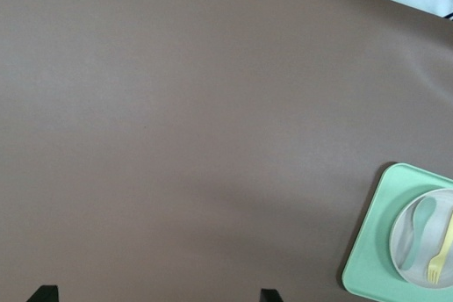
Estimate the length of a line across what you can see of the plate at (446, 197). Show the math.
Actual size ≈ 18.3 cm
Edge pixels: (424, 194), (424, 287)
Size in pixels = 287 - 194 = 93 px
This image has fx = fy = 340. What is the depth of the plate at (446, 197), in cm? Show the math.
Distance from the camera = focal length × actual size / size in pixels = 340 × 18.3 / 93 = 66.9 cm
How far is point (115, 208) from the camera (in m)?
0.62
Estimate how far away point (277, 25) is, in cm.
59.5
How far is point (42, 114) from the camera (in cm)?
58.7
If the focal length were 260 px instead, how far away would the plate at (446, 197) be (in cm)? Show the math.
Distance from the camera = focal length × actual size / size in pixels = 260 × 18.3 / 93 = 51.2 cm
